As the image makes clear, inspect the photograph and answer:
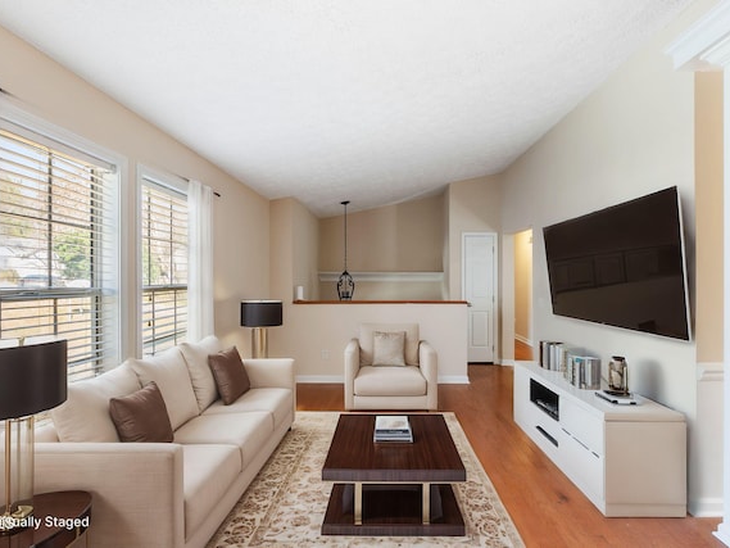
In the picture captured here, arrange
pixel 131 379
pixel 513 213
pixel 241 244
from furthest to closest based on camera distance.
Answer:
pixel 513 213
pixel 241 244
pixel 131 379

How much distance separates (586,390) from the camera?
3.08 meters

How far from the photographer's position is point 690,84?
8.20 feet

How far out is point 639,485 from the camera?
2480 millimetres

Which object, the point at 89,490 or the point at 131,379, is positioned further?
the point at 131,379

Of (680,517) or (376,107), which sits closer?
(680,517)

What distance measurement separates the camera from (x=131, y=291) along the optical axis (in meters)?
3.04

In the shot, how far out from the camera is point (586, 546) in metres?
2.21

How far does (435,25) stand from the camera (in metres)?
2.41

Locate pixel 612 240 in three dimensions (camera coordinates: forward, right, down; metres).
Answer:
(3.13, 1.86, -0.25)

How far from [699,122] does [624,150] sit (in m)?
0.74

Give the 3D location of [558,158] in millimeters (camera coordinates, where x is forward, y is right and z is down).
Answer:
(4483, 2079, -1236)

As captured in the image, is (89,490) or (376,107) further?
(376,107)

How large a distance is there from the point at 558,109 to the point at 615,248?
1724 millimetres

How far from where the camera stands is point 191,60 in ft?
7.76

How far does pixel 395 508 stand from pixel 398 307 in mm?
3338

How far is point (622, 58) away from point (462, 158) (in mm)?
2418

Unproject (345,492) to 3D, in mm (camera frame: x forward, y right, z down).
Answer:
(2654, -116, 1354)

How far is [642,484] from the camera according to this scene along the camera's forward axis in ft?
8.13

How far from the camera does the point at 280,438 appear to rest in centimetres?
354

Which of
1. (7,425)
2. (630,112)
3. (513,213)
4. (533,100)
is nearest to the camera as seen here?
(7,425)

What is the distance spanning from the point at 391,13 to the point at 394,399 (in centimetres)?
347

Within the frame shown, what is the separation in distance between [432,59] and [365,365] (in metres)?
3.32
